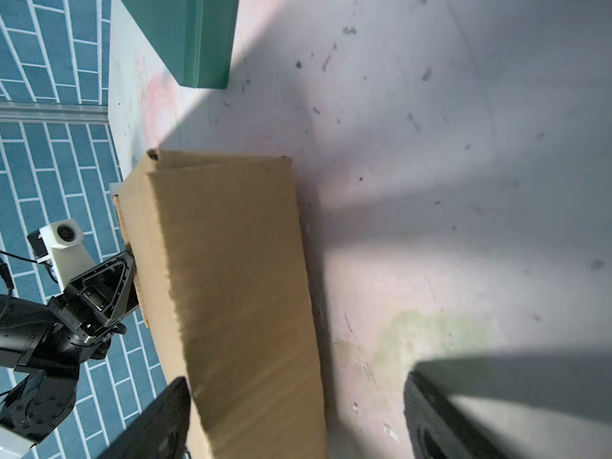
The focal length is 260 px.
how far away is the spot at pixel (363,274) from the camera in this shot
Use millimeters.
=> about 104 mm
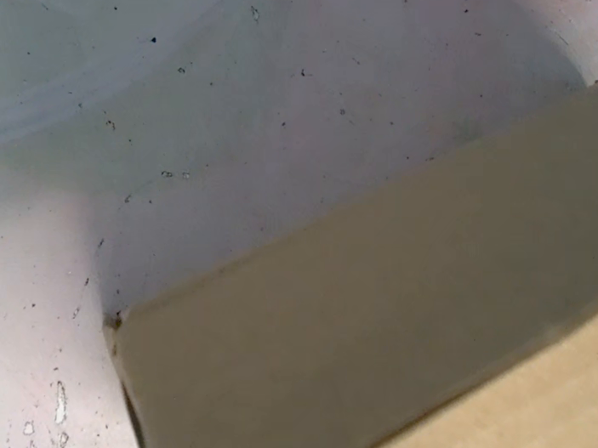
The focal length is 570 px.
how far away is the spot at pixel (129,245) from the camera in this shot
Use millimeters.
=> about 254 mm
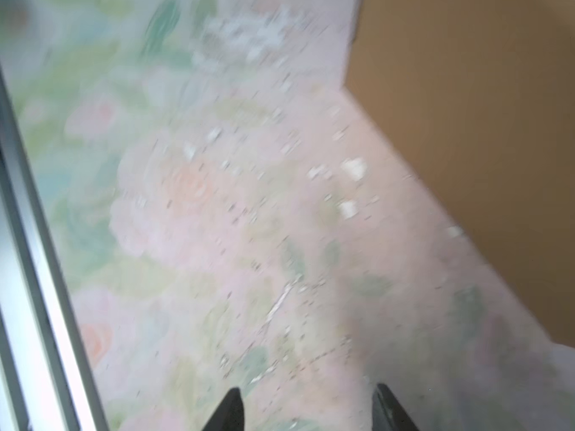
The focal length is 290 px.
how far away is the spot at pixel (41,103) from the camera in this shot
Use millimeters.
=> about 265 mm
